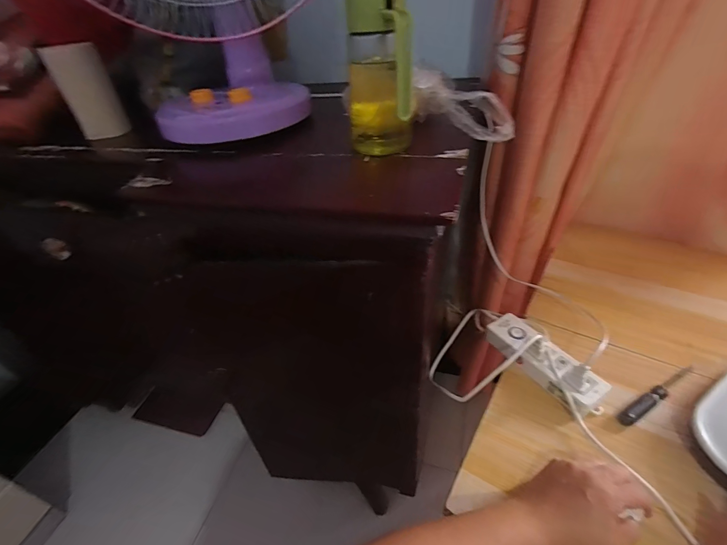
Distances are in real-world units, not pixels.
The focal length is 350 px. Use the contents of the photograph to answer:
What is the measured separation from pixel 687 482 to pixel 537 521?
20.9 centimetres

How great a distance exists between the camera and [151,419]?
106.4cm

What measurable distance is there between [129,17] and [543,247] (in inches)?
30.67

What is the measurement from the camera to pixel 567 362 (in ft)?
1.637

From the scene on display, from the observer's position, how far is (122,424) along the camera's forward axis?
3.364ft

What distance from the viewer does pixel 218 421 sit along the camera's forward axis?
107.0 centimetres

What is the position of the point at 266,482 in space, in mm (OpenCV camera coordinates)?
(-265, 574, 957)

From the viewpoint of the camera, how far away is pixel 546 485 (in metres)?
0.380

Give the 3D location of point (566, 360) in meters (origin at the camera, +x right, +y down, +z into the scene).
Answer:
(0.291, 0.126, 0.501)

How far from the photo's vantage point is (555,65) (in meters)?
0.526

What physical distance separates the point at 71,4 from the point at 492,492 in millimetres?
863

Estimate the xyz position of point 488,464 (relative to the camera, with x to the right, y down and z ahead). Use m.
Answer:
(0.156, 0.240, 0.437)

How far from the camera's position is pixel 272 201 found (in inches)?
28.76

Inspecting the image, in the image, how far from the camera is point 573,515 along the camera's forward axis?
13.60 inches

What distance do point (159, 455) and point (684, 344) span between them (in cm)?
126.4

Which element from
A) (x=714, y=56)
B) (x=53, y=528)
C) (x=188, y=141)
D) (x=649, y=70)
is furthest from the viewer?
(x=53, y=528)

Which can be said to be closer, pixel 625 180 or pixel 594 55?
pixel 594 55

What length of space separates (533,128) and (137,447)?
49.77 inches

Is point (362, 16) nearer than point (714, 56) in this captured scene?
Yes

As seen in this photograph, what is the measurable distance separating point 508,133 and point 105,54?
626 millimetres

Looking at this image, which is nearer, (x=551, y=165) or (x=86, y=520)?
(x=551, y=165)

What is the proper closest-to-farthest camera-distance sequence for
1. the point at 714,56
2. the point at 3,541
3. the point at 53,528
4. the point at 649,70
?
the point at 649,70
the point at 714,56
the point at 3,541
the point at 53,528

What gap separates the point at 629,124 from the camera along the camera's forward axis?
0.628 metres
